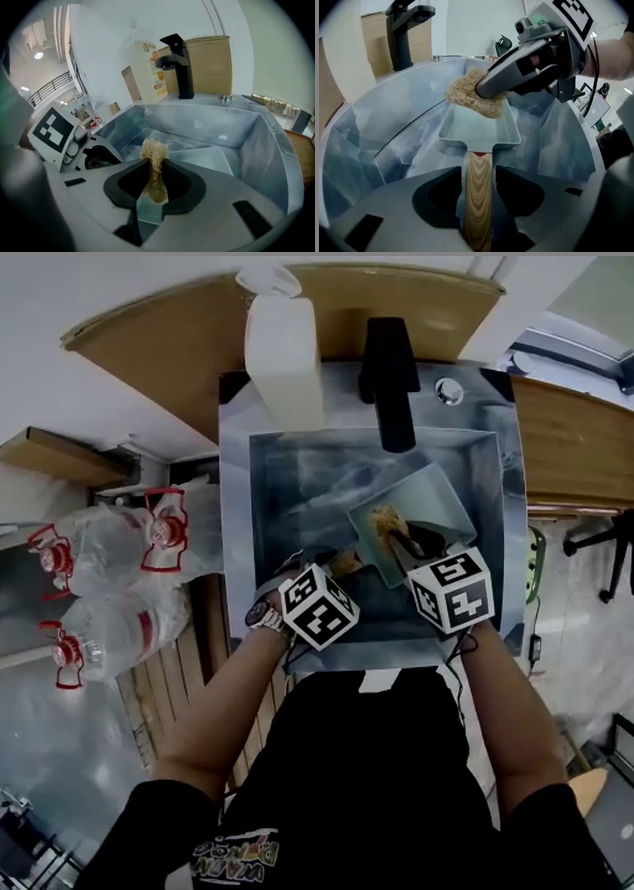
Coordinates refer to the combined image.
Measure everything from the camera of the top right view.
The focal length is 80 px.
Is the wooden handle seen at x=479, y=195 more distant from the camera than 20 cm?
No.

Check which of the scrubber seen at x=468, y=98 and the point at x=465, y=133 is farther from the camera.
That's the point at x=465, y=133.

Identify whichever of the point at x=550, y=127 and the point at x=504, y=87 lies farther from the camera.
The point at x=550, y=127, I'd say.

Less than 10 cm between the lens and the point at x=552, y=103?
No.

Depth estimate for the point at x=404, y=118, please.
Approximately 17.7 cm.

Determine the distance from the wooden handle seen at x=479, y=195 to the scrubber seen at x=468, y=98.
They're about 11.9 cm apart.

Depth of the point at x=450, y=53 from the viewer?
Estimated at 54.6 cm.

What is the distance between the camera and the point at x=520, y=101?
It's 26.8 cm away.

